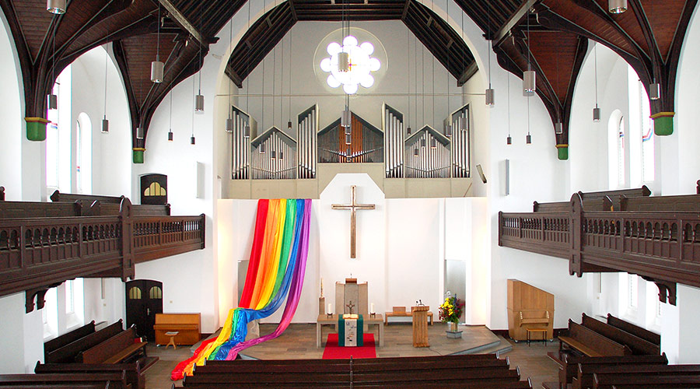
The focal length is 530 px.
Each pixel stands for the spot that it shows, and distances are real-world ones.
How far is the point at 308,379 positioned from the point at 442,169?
9.31 meters

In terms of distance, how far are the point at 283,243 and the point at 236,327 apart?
2.69 m

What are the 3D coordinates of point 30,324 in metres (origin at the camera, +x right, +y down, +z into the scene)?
(-5.01, 2.04, 8.32)

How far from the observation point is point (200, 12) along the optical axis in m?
12.4

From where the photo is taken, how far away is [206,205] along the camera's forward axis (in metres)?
13.7

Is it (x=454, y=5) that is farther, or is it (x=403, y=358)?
(x=454, y=5)

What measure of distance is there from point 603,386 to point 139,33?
34.2 feet

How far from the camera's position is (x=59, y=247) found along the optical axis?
23.8ft

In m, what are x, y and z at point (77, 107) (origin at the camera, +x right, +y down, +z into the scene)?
(-6.13, -1.95, 11.93)

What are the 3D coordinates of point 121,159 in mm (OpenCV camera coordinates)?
(-5850, -907, 13586)

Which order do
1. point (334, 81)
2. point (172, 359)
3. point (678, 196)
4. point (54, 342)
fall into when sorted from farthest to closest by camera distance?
point (334, 81), point (172, 359), point (54, 342), point (678, 196)

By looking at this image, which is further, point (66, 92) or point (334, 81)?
point (334, 81)

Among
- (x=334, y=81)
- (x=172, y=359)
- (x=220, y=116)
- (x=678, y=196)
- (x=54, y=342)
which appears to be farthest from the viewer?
(x=334, y=81)

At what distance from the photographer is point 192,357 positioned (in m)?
11.6

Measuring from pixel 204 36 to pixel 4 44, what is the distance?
208 inches

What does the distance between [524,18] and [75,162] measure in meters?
10.4

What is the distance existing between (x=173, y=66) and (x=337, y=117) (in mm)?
6064

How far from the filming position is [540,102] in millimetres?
13898

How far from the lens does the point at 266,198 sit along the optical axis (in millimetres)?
15812

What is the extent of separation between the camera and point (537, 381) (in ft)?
34.0

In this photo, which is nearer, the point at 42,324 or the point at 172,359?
the point at 42,324

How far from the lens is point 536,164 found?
13922 millimetres

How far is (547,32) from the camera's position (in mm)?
12227
